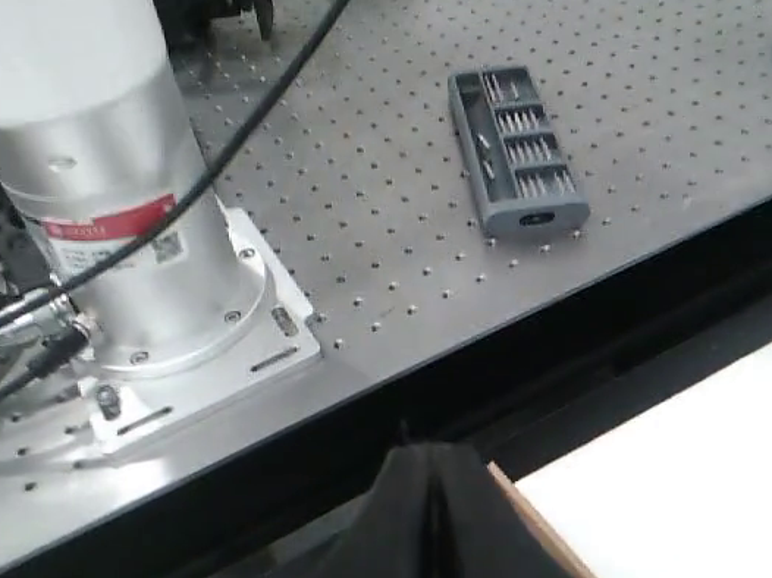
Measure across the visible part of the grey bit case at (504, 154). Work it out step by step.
True size ≈ 6.8 cm
Edge pixels: (465, 165), (557, 140)
Size in the image = √((557 - 465)² + (165 - 140)²) = 95 px
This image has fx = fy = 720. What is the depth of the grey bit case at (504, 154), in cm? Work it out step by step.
Depth = focal length × true size / size in the image = 720 × 6.8 / 95 = 51.5 cm
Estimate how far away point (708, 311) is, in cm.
51.0
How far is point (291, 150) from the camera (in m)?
0.569
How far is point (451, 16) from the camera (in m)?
0.713
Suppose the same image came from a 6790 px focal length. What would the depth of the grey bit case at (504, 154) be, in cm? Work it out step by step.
Depth = focal length × true size / size in the image = 6790 × 6.8 / 95 = 486.0 cm
